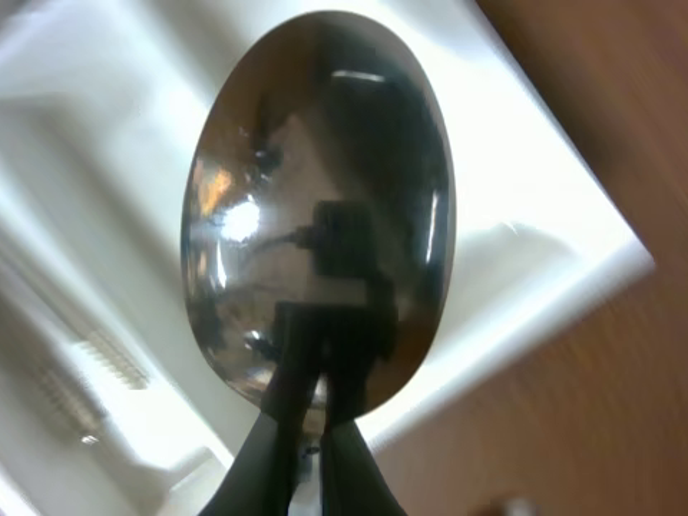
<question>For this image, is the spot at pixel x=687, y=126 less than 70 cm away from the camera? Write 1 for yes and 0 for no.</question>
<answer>1</answer>
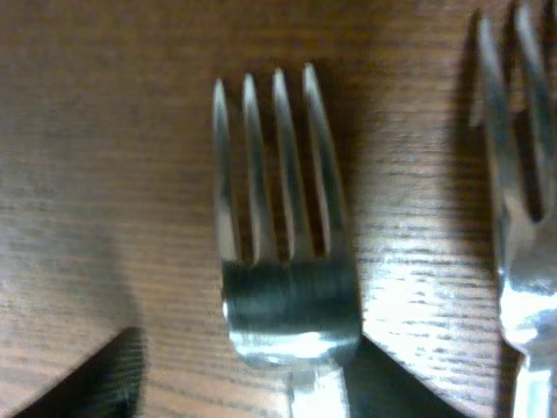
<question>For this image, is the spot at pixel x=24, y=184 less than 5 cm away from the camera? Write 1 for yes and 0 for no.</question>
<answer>0</answer>
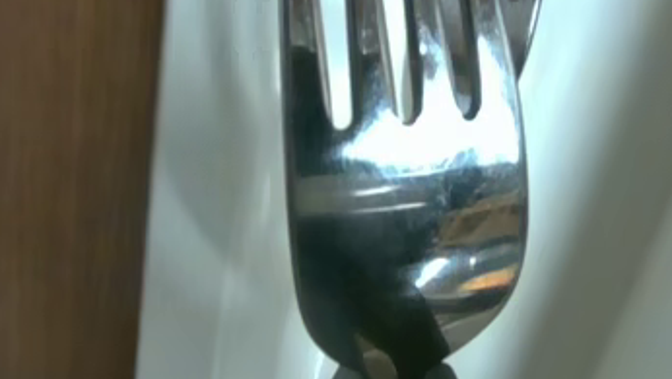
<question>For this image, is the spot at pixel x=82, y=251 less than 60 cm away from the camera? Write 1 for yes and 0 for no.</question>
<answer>1</answer>
